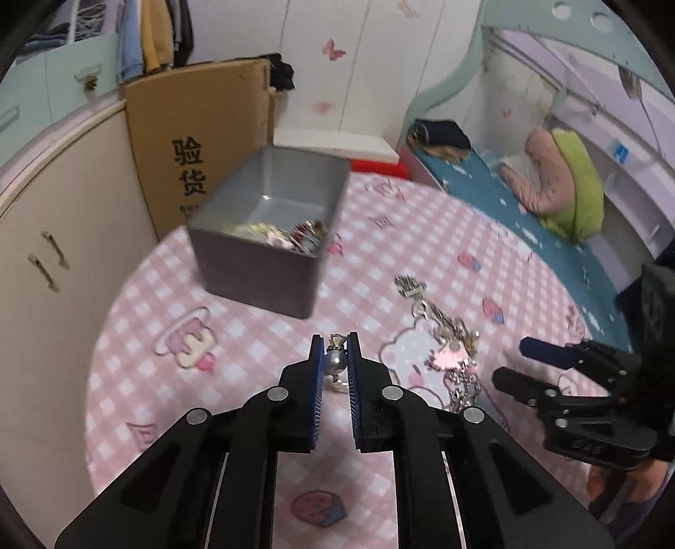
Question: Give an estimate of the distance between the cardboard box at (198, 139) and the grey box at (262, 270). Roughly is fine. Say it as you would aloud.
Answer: Seven hundred thirty-seven millimetres.

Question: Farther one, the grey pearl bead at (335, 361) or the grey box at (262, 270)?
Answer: The grey box.

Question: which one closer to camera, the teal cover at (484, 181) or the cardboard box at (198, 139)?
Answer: The cardboard box.

